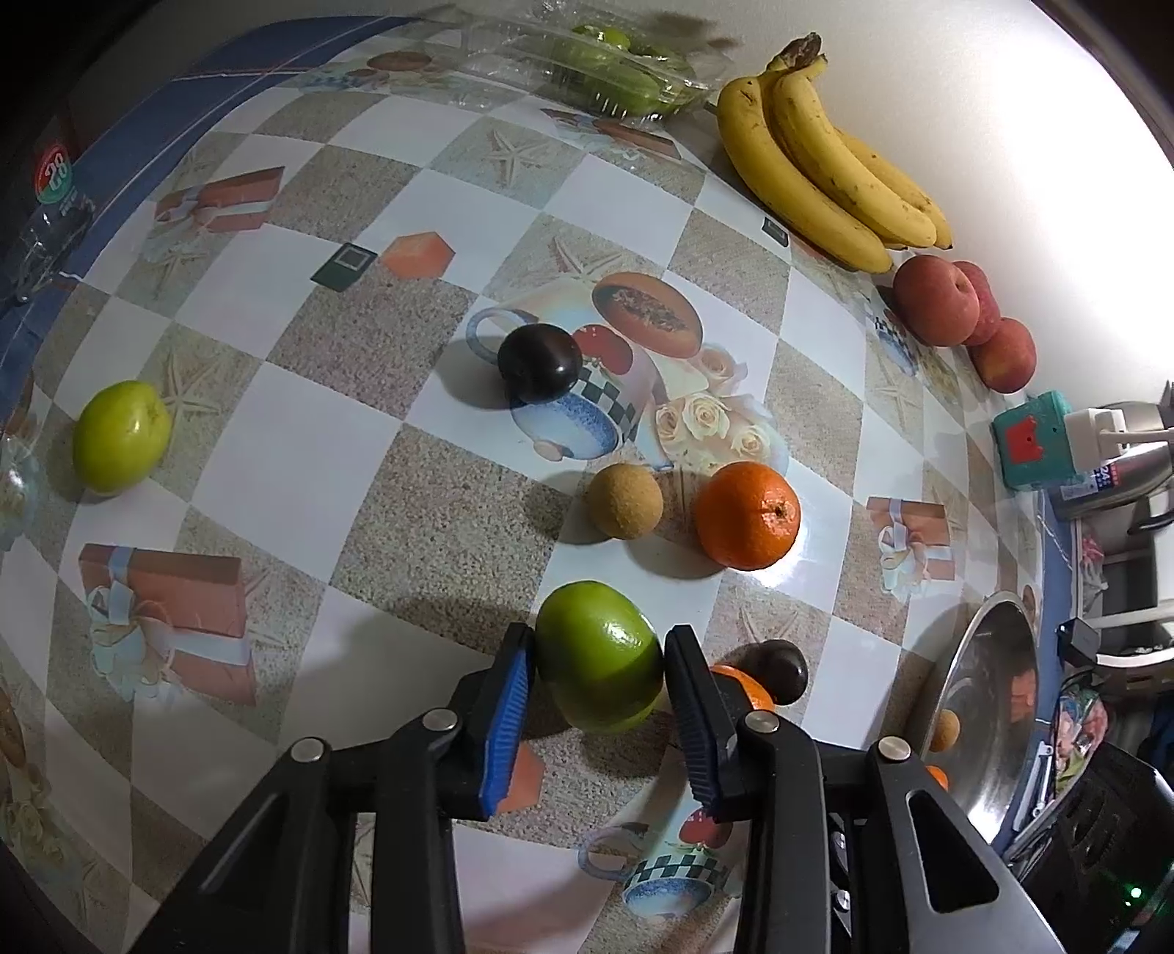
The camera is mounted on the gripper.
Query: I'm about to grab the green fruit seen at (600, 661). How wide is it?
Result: Approx. 3.2 centimeters.
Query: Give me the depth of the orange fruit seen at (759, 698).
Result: Approx. 13.5 centimeters.
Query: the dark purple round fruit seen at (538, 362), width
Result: Approx. 2.8 centimeters.
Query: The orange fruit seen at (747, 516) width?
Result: Approx. 3.9 centimeters.
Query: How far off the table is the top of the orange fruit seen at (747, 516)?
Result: Approx. 3.2 centimeters.
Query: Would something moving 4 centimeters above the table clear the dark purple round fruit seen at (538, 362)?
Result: Yes.
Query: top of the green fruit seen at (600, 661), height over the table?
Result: Approx. 4.3 centimeters.
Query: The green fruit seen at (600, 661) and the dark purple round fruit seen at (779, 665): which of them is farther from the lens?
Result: The dark purple round fruit.
